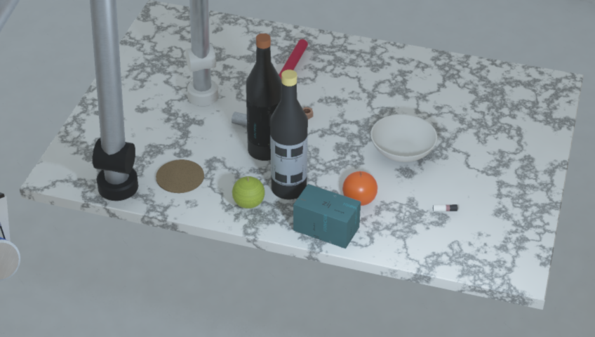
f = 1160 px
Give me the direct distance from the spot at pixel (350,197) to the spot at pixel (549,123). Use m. About 0.54 m.
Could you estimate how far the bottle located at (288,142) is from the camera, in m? Estimated at 2.34 m.
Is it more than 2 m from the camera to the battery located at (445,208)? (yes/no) yes
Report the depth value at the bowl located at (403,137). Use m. It's roughly 2.59 m from the lens.
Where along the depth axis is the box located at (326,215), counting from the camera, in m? 2.31 m.
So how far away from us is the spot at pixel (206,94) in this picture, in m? Depth: 2.65 m.
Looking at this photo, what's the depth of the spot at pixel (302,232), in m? I'd say 2.37 m.
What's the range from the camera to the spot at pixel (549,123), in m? The depth is 2.64 m.
